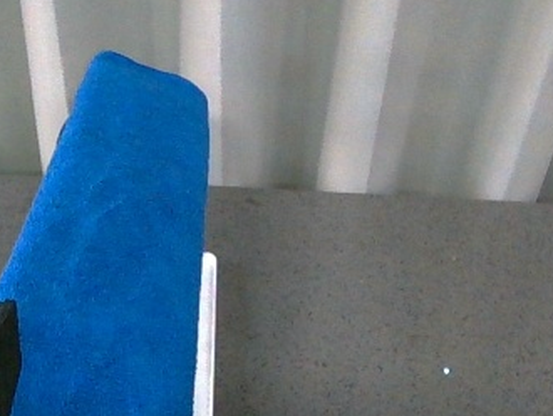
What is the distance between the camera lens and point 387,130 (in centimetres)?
65.5

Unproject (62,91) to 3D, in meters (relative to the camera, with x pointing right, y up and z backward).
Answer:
(-0.198, 0.108, -0.604)

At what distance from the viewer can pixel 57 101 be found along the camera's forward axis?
613 millimetres

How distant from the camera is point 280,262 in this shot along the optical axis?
0.58 m

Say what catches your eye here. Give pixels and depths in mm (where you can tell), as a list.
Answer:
- desktop (409, 331): 523 mm
- towel (109, 282)

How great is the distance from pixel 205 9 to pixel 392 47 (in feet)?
0.56

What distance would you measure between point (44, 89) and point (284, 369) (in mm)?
343

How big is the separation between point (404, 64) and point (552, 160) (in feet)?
0.67

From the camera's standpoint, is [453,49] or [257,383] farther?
[453,49]

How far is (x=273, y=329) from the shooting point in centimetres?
51.1

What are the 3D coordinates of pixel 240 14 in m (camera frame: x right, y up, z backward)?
(-0.032, 0.168, -0.577)

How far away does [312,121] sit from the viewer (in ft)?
2.21

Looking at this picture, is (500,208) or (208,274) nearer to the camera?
(208,274)

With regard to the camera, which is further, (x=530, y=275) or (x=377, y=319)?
(x=530, y=275)

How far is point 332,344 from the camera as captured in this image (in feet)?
1.65

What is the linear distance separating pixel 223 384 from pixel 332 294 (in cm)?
13.2

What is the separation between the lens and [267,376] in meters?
0.47

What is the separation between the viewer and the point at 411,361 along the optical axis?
0.50 m
